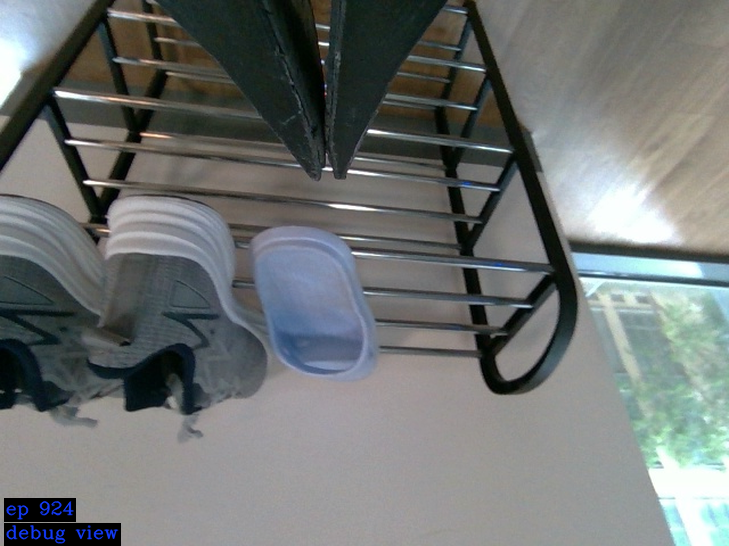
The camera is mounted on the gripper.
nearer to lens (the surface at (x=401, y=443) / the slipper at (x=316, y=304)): slipper at (x=316, y=304)
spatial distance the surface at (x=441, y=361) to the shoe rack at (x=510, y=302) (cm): 13.1
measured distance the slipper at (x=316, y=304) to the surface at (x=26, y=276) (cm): 20.6
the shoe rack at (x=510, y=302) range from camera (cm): 44.3
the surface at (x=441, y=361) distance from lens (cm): 53.6
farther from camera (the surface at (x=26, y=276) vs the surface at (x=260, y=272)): surface at (x=260, y=272)
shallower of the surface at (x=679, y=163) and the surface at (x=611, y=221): surface at (x=679, y=163)
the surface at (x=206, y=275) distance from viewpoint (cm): 30.2
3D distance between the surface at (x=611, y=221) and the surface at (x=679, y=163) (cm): 22.3
